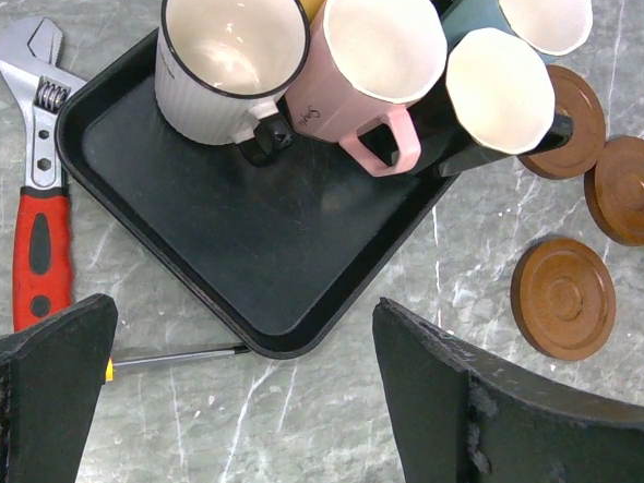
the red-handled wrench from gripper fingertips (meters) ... 0.279
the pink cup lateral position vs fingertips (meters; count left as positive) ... -0.073
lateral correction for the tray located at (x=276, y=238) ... right
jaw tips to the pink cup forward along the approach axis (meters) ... 0.189
